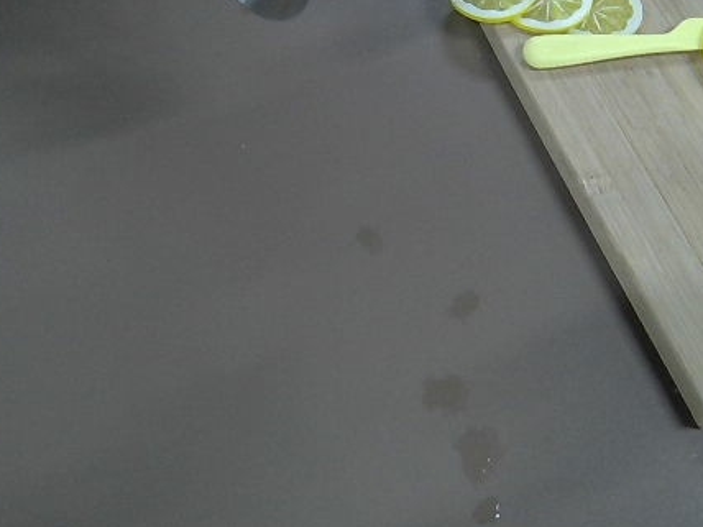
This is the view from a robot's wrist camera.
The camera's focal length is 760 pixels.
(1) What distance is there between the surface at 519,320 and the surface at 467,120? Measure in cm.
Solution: 13.5 cm or so.
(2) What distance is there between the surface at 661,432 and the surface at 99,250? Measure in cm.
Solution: 32.7 cm or so.
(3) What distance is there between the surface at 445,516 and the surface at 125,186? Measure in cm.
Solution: 26.4 cm or so.
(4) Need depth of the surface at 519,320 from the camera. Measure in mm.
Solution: The camera is 424 mm from the surface at 519,320.
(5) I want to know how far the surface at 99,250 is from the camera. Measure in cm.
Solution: I'd say 44.5 cm.
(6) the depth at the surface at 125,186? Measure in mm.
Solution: The depth is 462 mm.
